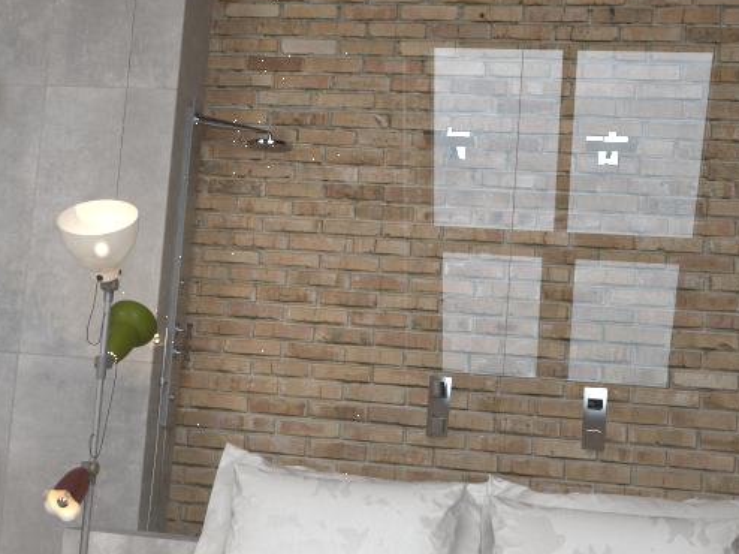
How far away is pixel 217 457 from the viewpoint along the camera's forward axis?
15.0 ft

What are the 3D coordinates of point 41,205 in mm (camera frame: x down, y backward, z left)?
(-296, -5432, 1366)

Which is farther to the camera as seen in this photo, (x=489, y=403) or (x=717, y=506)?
(x=489, y=403)

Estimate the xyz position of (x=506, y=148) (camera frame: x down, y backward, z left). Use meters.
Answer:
(-0.43, -4.56, -0.46)

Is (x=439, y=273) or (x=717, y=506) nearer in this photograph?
(x=717, y=506)

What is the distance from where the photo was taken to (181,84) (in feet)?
15.6

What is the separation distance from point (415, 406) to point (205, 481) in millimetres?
769

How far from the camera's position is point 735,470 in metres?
4.34

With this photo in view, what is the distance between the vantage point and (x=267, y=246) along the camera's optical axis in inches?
182

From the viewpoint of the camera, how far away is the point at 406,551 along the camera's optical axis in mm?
3833

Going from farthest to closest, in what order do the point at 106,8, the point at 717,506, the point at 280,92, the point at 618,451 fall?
the point at 106,8 → the point at 280,92 → the point at 618,451 → the point at 717,506

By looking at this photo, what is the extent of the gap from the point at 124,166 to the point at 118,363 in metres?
0.71

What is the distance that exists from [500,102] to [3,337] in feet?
7.47

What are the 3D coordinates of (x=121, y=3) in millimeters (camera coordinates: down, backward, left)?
(-1146, -5494, 1038)

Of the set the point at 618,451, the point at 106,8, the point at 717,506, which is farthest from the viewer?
the point at 106,8

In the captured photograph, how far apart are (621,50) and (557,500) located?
1.54 metres

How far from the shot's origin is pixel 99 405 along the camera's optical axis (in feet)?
14.0

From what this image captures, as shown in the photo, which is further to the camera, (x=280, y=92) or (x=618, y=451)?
(x=280, y=92)

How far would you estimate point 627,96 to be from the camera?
4.53 metres

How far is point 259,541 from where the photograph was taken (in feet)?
12.7

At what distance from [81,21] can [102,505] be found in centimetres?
211

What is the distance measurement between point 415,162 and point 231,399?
1.04 meters

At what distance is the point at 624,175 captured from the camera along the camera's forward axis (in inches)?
177
